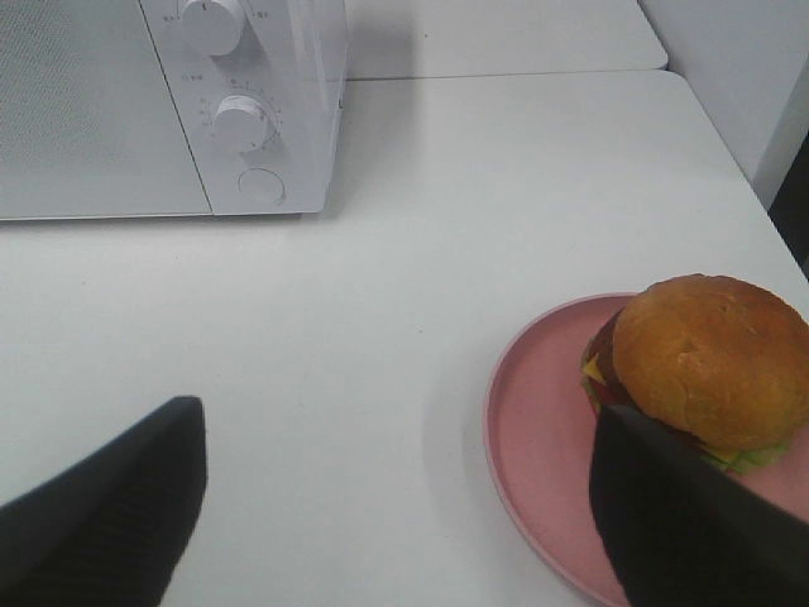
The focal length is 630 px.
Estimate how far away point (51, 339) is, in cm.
46.1
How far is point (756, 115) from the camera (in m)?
0.54
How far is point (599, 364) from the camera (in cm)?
36.5
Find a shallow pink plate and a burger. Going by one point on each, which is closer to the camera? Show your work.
Shallow pink plate: at (537, 419), depth: about 38.9 cm
Burger: at (711, 358), depth: about 30.8 cm
Comparison: 30.8 < 38.9
Answer: burger
